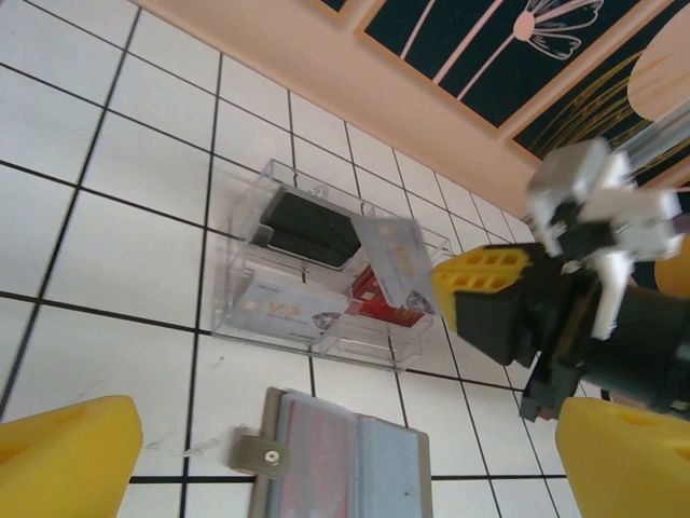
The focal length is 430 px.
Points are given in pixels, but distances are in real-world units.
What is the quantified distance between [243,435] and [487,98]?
2.096 feet

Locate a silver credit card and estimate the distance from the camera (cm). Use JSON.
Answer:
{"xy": [394, 259], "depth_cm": 29.4}

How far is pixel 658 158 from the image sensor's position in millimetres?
790

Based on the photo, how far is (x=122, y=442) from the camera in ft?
0.286

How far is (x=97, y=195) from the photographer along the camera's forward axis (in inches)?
12.73

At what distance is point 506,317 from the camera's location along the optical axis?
0.229m

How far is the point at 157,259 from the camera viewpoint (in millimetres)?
325

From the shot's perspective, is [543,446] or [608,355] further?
[543,446]

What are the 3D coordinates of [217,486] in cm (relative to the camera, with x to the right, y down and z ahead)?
(-7.8, 14.0, 26.3)

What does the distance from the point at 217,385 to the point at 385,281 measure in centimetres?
14.0

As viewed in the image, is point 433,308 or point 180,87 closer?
point 433,308

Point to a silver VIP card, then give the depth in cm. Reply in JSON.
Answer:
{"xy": [280, 308], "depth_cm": 32.8}

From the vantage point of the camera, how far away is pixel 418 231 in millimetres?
268

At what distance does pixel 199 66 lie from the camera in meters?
0.499

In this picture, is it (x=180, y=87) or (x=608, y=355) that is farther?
(x=180, y=87)

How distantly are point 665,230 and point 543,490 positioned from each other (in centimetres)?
41.2

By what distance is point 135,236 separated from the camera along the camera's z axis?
324mm

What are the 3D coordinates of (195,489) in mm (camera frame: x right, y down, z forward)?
(-89, 137, 255)

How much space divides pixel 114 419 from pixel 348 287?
288 mm

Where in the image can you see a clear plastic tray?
[232,313]
